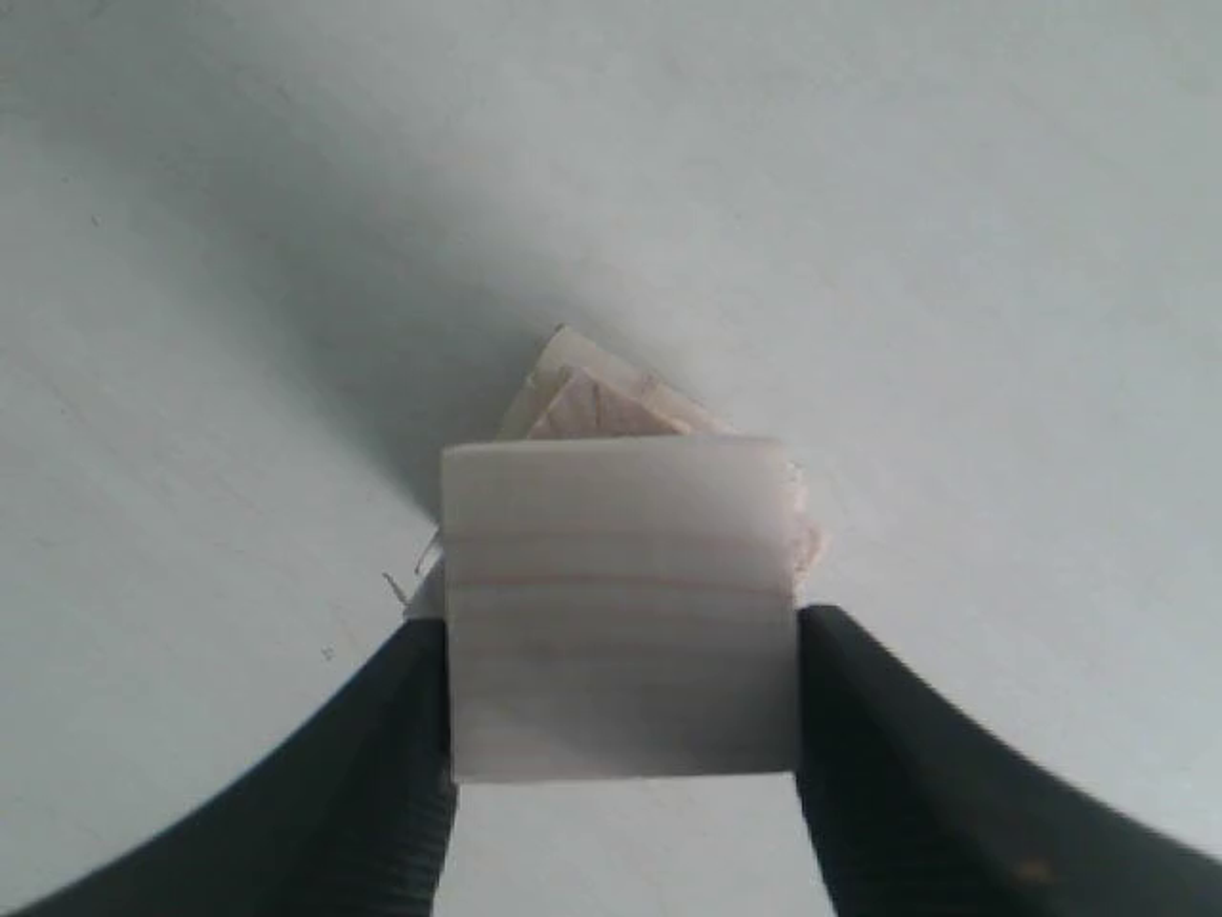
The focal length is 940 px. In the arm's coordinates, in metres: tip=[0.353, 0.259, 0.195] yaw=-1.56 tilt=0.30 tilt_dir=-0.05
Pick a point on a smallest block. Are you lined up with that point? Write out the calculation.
Smallest block: pixel (619, 591)
Spot straight below the gripper: (620, 686)
Error right in the picture ≈ -0.001 m
Error up in the picture ≈ 0.014 m
Picture right, in the arm's axes = (cos(yaw), sin(yaw)) = (cos(-1.56), sin(-1.56)) = (0.011, -1.000)
Picture up, in the arm's axes = (-sin(yaw), cos(yaw)) = (1.000, 0.011)
Move = error right × picture right + error up × picture up = -0.001 × (0.011, -1.000) + 0.014 × (1.000, 0.011) = (0.014, 0.001) m
Goal = tip + move = (0.353, 0.259) + (0.014, 0.001) = (0.367, 0.260) m
Length of the move = √(0.014² + 0.001²) = 0.014 m
Lined up (within 0.02 m)? 0.014 < 0.02, so yes
